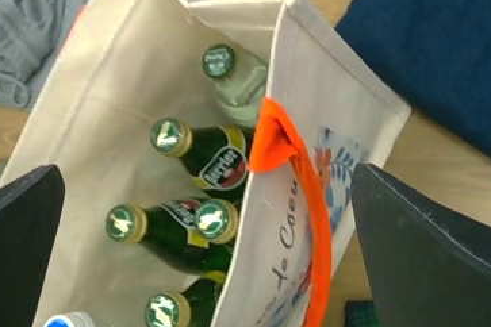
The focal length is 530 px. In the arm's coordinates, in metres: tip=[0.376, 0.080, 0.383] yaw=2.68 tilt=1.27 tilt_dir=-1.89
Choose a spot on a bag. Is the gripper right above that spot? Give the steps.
Bag: pixel (94, 76)
Where the gripper would land: (398, 262)
Offset right in the image ≈ -0.155 m
Offset up in the image ≈ 0.115 m
Image right, in the arm's axes = (cos(yaw), sin(yaw)) = (cos(2.68), sin(2.68)) = (-0.895, 0.445)
Image up, in the arm's axes = (-sin(yaw), cos(yaw)) = (-0.445, -0.895)
Move = offset right · image right + offset up · image up = -0.155 · (-0.895, 0.445) + 0.115 · (-0.445, -0.895) = (0.088, -0.172) m
Goal = tip + move = (0.376, 0.080) + (0.088, -0.172) = (0.464, -0.092) m
Length of the move = √(0.088² + (-0.172)²) = 0.193 m
Lined up (within 0.02 m)? 0.193 ≥ 0.02, so no
